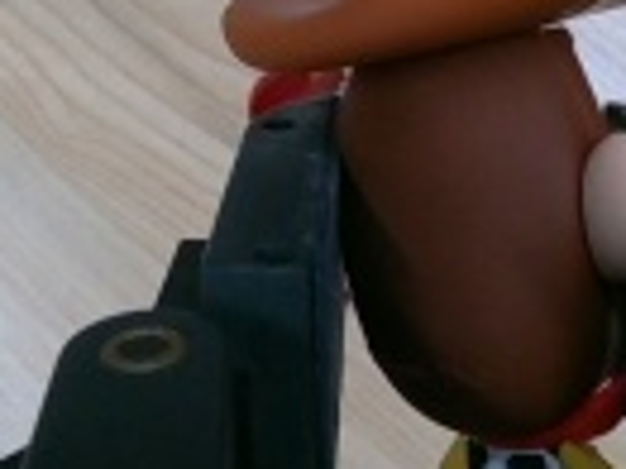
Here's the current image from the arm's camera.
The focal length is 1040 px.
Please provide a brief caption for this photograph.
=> Close-up of a brown-hatted toy figurine
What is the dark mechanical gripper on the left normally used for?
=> Grasping and holding objects
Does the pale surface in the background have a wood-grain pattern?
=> Yes, the pale surface has a wood-grain pattern.
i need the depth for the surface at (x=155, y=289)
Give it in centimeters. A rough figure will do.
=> 34
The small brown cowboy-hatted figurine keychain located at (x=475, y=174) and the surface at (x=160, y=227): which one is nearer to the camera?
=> small brown cowboy-hatted figurine keychain located at (x=475, y=174)
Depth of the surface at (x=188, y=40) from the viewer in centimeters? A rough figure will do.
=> 34
